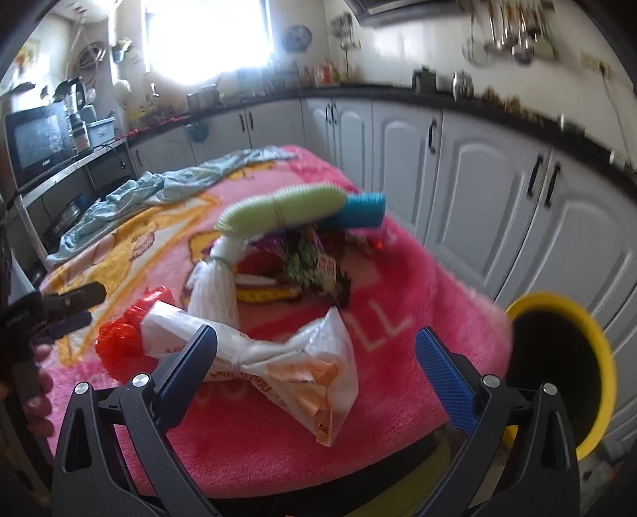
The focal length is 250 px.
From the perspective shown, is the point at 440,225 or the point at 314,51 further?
the point at 314,51

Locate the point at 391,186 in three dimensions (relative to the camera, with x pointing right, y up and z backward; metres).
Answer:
(0.349, 0.349, -1.062)

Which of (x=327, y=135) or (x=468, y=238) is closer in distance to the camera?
(x=468, y=238)

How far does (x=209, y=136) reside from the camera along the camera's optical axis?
1.389 metres

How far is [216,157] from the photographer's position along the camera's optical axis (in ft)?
4.900

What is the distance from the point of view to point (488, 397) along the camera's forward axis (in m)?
0.055

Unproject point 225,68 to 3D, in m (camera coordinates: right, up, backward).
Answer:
(-0.784, 1.663, -1.497)

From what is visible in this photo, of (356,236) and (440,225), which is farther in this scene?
(440,225)

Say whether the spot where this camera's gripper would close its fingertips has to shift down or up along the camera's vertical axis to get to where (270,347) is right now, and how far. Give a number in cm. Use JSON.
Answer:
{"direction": "down", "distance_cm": 2.1}

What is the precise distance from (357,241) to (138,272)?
32.3 centimetres

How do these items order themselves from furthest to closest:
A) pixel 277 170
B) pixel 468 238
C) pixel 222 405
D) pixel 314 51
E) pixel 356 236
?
pixel 314 51 → pixel 468 238 → pixel 277 170 → pixel 356 236 → pixel 222 405

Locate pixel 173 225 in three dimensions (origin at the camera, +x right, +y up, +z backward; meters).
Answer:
(-0.268, 0.067, -0.399)

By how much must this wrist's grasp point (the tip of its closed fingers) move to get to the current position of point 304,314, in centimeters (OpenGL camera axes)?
(-1.2, -1.4, -10.0)

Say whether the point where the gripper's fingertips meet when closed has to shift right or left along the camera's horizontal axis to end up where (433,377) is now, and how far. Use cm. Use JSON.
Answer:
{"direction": "right", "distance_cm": 4.9}

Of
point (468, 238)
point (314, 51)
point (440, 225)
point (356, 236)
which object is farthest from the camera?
point (314, 51)

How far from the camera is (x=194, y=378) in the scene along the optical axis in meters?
0.083

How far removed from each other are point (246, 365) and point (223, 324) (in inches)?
1.70

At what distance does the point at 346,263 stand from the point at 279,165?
407 millimetres

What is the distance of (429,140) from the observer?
728 millimetres

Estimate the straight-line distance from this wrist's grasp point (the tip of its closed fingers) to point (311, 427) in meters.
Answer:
0.068

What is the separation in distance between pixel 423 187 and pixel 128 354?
3.288 ft

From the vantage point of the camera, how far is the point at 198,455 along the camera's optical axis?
12.5cm

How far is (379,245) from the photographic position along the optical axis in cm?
26.8

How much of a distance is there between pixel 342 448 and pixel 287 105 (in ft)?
6.156

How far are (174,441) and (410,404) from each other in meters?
0.189

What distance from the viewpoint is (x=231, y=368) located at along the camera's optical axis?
0.153m

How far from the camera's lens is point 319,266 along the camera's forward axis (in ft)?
0.772
